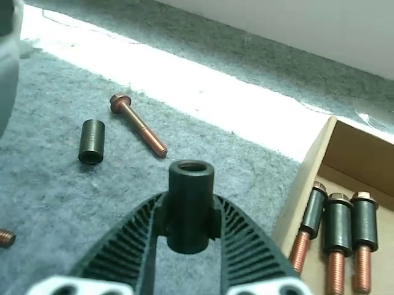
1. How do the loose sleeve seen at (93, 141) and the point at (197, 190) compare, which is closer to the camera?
The point at (197, 190), I think.
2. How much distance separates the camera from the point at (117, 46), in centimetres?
It's about 33.9 centimetres away.
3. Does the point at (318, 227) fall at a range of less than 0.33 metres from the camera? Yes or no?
yes
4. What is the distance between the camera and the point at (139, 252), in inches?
The camera is 3.4 inches from the point at (139, 252).
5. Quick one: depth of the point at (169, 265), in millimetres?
That's 179 millimetres.
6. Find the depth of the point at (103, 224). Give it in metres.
0.190 metres from the camera.
